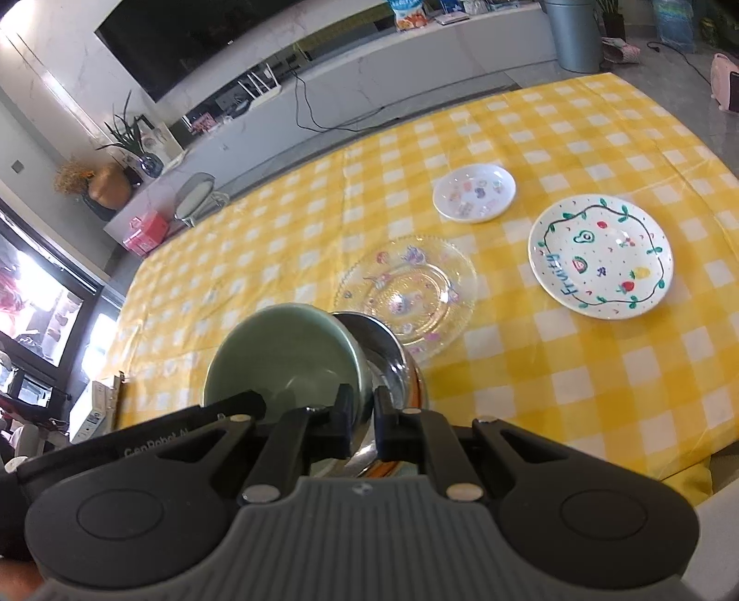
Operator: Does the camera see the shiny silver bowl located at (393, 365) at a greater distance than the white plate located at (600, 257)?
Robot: no
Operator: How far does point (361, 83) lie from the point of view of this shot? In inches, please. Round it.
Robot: 54
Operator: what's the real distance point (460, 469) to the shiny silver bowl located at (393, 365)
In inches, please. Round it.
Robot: 5
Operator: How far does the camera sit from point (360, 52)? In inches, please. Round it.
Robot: 51
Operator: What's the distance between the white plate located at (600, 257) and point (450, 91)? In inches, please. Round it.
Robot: 58
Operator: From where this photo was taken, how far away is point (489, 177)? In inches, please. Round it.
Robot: 14
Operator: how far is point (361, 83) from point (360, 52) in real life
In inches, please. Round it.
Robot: 7
